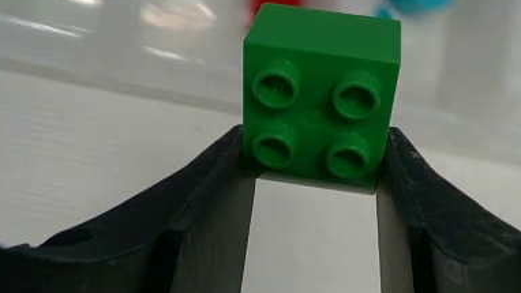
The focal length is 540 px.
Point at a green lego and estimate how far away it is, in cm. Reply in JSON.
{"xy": [319, 68], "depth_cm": 10.8}
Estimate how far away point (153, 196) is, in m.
0.094
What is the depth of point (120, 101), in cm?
32.8
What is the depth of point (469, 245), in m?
0.071
